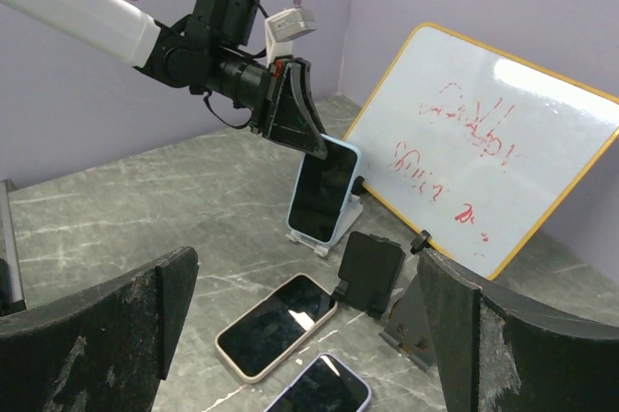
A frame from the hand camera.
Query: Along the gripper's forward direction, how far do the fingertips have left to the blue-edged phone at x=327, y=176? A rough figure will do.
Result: Around 29 cm
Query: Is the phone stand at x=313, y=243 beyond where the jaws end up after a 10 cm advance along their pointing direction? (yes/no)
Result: Yes
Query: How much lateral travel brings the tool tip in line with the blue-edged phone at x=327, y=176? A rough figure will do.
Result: Right 1 cm
